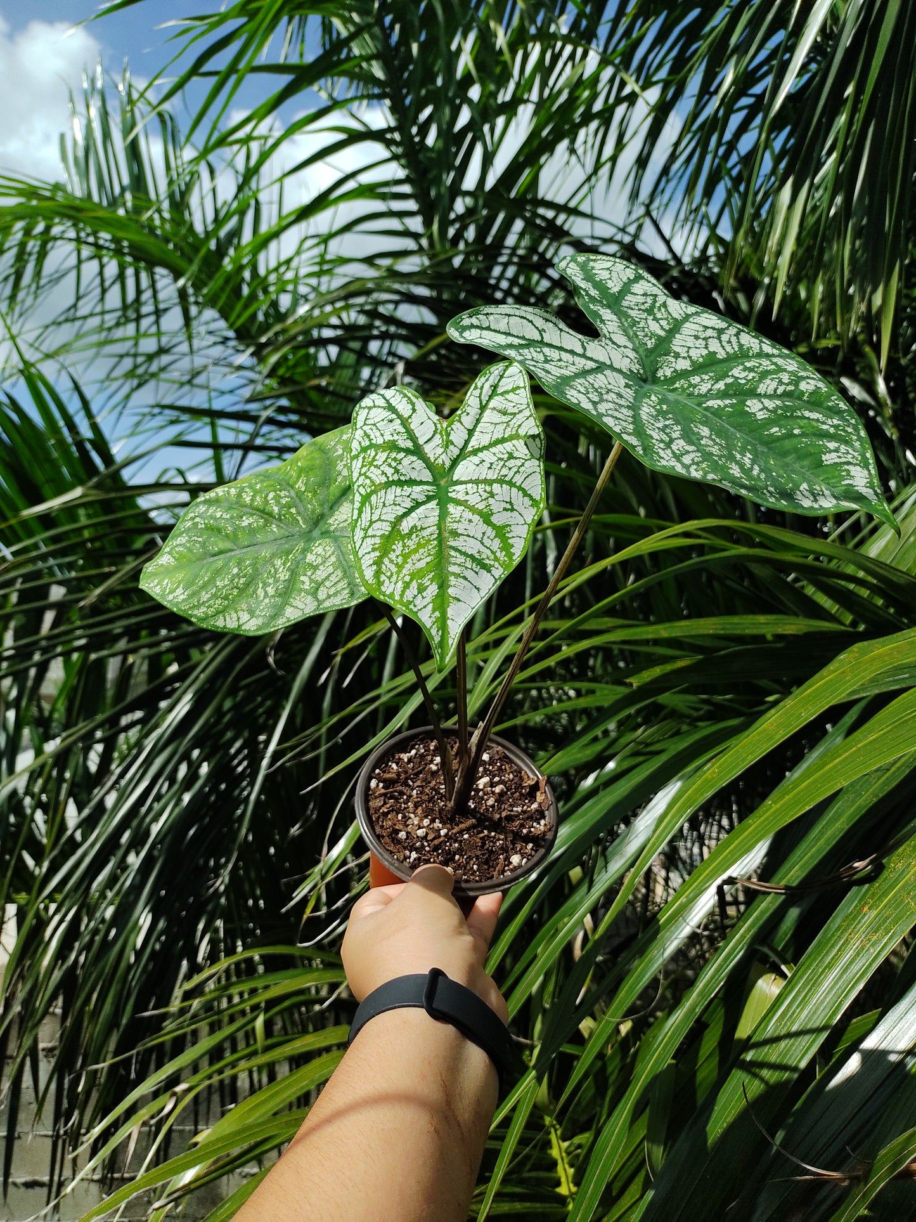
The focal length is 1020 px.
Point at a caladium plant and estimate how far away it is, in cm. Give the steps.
Location: (489, 475)
Edges: (159, 598), (812, 371)
Size in pixels = sqrt((812 - 159)**2 + (598 - 371)**2) = 691 px
True size ~ 36.2 cm
Distance = focal length * true size / size in pixels = 1020 * 36.2 / 691 = 53.4 cm
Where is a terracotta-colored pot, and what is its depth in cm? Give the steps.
Location: (402, 870)
Edges: (358, 812), (556, 836)
Size in pixels = sqrt((556 - 358)**2 + (836 - 812)**2) = 199 px
True size ~ 13.5 cm
Distance = focal length * true size / size in pixels = 1020 * 13.5 / 199 = 69.2 cm
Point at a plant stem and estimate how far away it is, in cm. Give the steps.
Location: (525, 639)
Edges: (452, 808), (617, 441)
Size in pixels = sqrt((617 - 452)**2 + (808 - 441)**2) = 402 px
True size ~ 24.4 cm
Distance = focal length * true size / size in pixels = 1020 * 24.4 / 402 = 61.9 cm
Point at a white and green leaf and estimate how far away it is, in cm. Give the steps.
Location: (690, 390)
Edges: (474, 309), (892, 519)
Size in pixels = sqrt((892 - 474)**2 + (519 - 309)**2) = 468 px
True size ~ 24.2 cm
Distance = focal length * true size / size in pixels = 1020 * 24.2 / 468 = 52.7 cm
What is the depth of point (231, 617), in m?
0.59
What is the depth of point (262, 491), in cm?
65.2
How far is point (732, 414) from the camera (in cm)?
52.9
